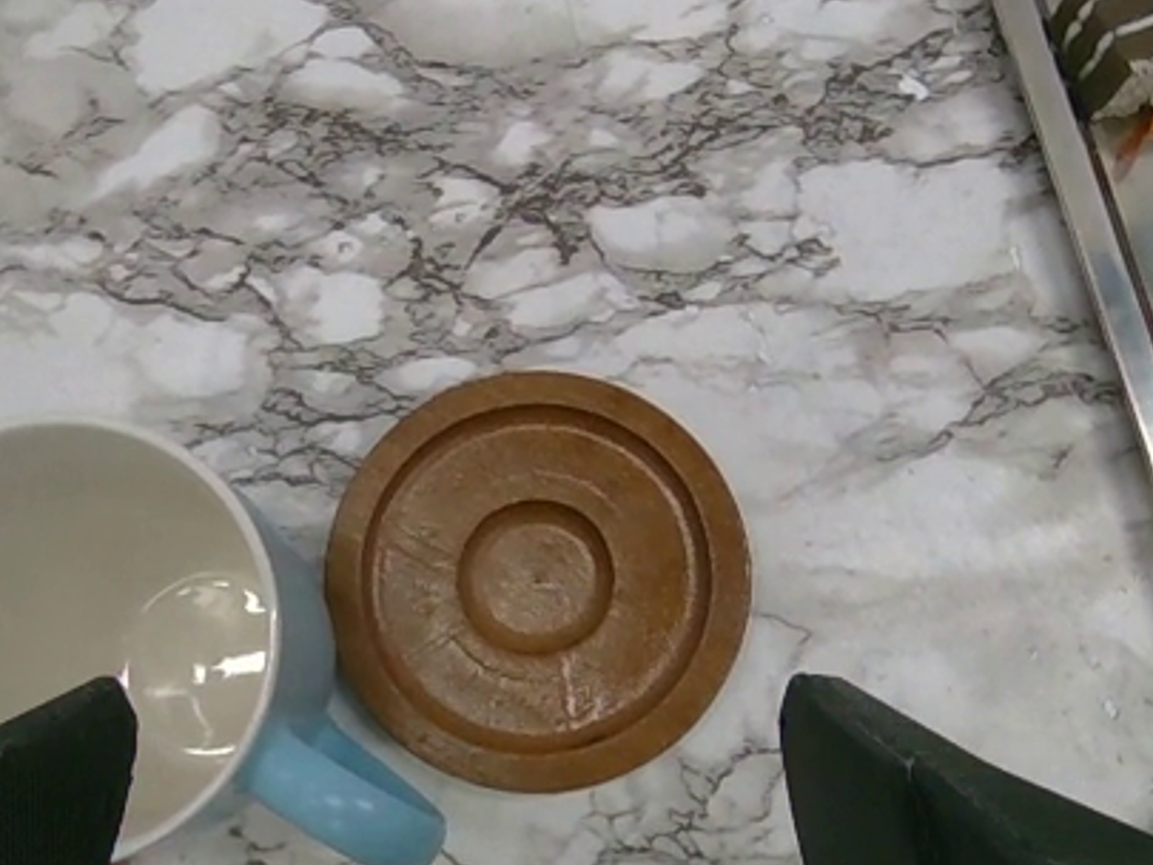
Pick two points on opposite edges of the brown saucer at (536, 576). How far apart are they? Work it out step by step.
Real size ≈ 10.8 cm
Edges: (539, 374), (539, 792)
Size in pixels = 792 - 374 = 418 px
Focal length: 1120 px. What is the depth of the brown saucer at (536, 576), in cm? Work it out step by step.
Distance = focal length · real size / size in pixels = 1120 · 10.8 / 418 = 28.9 cm
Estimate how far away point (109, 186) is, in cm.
32.1
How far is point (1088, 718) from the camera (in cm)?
28.5
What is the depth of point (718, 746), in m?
0.289
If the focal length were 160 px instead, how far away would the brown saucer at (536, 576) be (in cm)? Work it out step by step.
Distance = focal length · real size / size in pixels = 160 · 10.8 / 418 = 4.1 cm
